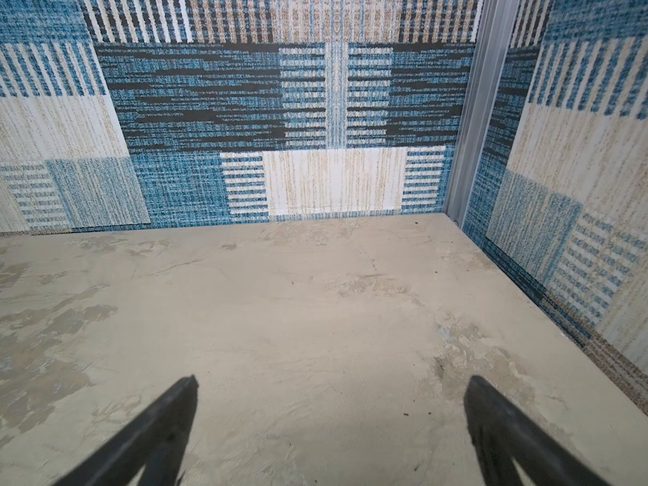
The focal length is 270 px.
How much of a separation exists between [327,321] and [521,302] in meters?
0.224

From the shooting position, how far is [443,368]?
24.4cm

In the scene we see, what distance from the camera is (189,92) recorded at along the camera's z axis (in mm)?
419

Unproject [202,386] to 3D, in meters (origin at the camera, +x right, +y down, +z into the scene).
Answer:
(-0.102, 0.114, 0.235)

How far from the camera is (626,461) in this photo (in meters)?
0.184

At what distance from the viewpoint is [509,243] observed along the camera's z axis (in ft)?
1.324

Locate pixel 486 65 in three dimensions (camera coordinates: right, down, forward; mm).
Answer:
(248, -254, 409)

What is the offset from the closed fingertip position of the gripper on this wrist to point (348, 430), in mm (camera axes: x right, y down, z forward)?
(17, 81, 110)

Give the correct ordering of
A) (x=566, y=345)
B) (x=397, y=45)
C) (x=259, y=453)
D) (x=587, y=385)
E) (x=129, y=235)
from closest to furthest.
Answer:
(x=259, y=453) → (x=587, y=385) → (x=566, y=345) → (x=397, y=45) → (x=129, y=235)

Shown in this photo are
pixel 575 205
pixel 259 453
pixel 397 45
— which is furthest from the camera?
pixel 397 45

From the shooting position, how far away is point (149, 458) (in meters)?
0.074

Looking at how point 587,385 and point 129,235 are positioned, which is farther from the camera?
point 129,235

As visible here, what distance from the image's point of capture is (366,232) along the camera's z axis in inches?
17.45

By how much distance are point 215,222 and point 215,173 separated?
8.8cm

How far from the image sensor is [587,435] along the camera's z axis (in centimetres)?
19.7

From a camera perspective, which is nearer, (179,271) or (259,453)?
(259,453)

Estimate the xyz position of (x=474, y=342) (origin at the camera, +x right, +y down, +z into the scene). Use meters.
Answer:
(0.147, 0.091, 0.266)

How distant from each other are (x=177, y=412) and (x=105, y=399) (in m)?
0.208

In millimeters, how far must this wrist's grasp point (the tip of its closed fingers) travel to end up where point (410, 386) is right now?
166

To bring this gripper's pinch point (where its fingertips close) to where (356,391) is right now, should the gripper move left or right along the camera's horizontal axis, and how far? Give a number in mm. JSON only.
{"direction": "right", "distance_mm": 26}

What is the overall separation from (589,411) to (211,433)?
291mm

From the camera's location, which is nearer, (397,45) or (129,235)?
(397,45)

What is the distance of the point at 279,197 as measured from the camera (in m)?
0.506

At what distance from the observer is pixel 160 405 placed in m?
0.080

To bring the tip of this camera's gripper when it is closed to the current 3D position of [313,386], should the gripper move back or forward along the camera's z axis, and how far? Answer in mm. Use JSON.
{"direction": "forward", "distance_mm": 138}

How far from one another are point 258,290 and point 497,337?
0.262 meters

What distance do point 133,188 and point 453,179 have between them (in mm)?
564
